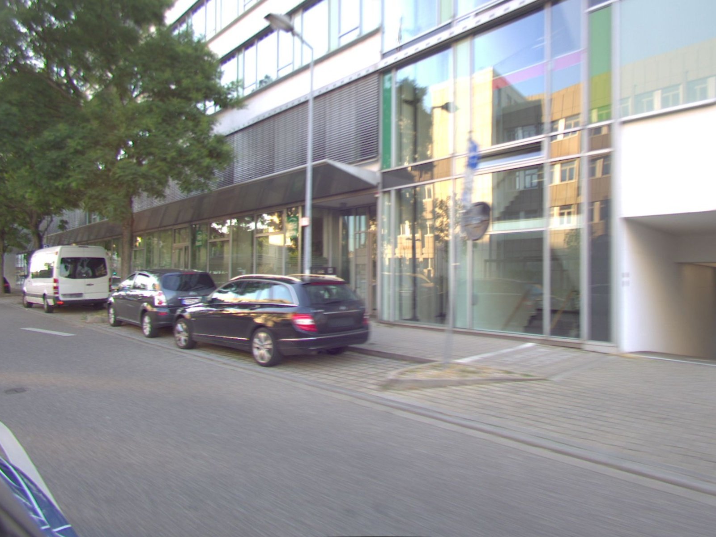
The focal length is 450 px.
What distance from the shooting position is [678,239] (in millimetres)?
11320

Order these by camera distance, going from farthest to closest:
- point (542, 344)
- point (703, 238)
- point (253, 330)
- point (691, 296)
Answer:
point (691, 296)
point (703, 238)
point (542, 344)
point (253, 330)

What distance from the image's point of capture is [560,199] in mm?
11402

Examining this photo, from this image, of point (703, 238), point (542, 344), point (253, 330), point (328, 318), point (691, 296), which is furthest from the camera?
point (691, 296)

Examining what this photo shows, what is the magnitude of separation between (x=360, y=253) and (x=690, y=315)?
10003 mm

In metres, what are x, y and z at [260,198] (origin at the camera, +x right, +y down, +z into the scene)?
(-3.18, -2.22, 14.78)

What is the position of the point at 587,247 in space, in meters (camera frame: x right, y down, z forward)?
(5.26, -0.48, 10.00)

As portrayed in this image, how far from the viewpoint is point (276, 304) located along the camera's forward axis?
7.22 m

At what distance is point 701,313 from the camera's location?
14.2 meters

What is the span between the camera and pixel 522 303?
1261 cm

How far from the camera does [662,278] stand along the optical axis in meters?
10.1

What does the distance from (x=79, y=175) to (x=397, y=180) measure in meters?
7.76

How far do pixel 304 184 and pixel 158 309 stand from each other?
4.92 meters

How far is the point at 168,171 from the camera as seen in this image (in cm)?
1185

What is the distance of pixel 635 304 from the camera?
8.42m

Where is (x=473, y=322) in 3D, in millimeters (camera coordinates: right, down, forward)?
(2819, 1292, 10764)

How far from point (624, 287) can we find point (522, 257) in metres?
4.96

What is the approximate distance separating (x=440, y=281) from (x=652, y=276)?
5.64 meters

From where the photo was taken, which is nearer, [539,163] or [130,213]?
[539,163]

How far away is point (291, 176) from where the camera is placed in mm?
12070

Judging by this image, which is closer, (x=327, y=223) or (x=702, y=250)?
(x=702, y=250)

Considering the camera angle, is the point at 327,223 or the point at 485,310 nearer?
the point at 485,310

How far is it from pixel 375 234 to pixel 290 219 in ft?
9.65
